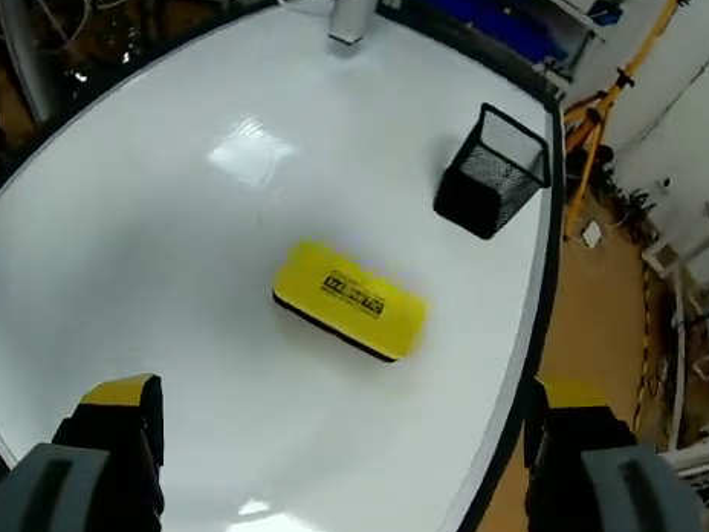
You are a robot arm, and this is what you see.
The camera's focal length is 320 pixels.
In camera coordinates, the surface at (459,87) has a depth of forty-five centimetres.
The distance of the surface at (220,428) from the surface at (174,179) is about twenty-two centimetres.
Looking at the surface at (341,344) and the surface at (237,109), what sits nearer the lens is the surface at (341,344).
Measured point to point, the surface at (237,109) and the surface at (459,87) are thirty-five centimetres apart.
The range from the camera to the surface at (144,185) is twenty-five centimetres.
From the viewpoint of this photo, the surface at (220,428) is nineteen centimetres away.
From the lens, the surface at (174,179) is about twenty-six centimetres away.
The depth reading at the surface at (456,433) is twenty-two centimetres.
